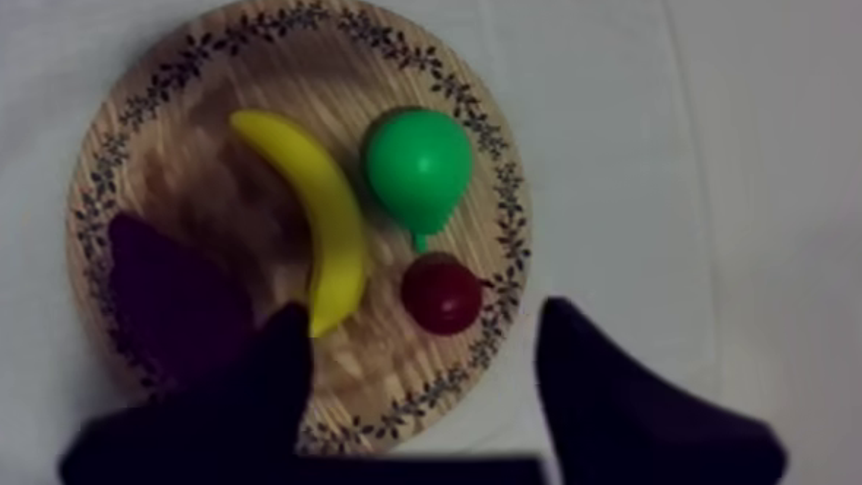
Q: which direction does the round wooden board at 101,159 need to be dragged to reach the small round red fruit at 441,294, right or left?
(1) right (2) left
A: 1
Q: As the image shows it, is the pear at 417,165 left or right of the round wooden board at 101,159?
(1) left (2) right
A: 2
Q: Is the round wooden board at 101,159 sitting left or right of the banana at 323,225 in the photo?
(1) right (2) left
A: 2
